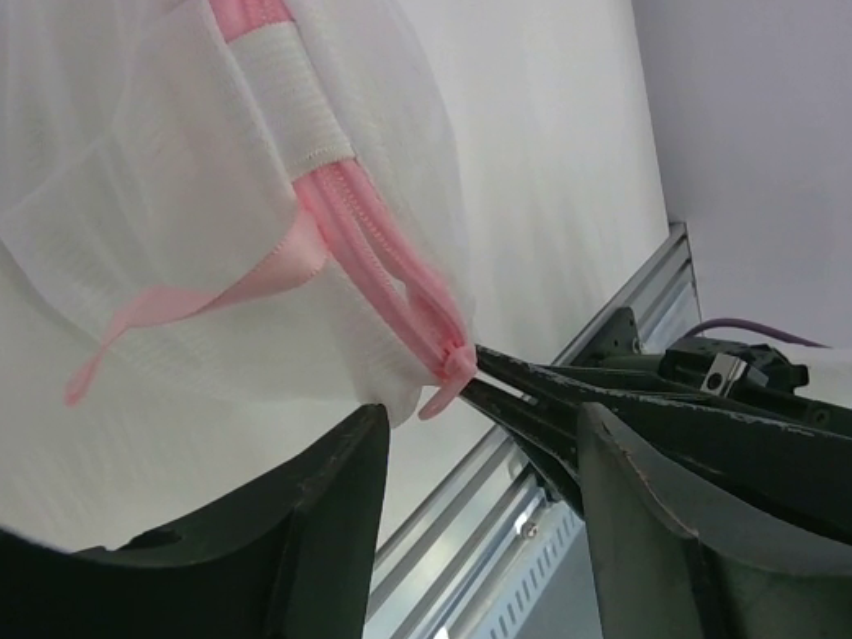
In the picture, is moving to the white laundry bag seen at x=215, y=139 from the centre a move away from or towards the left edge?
towards
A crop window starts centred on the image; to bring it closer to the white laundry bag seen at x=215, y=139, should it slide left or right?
left
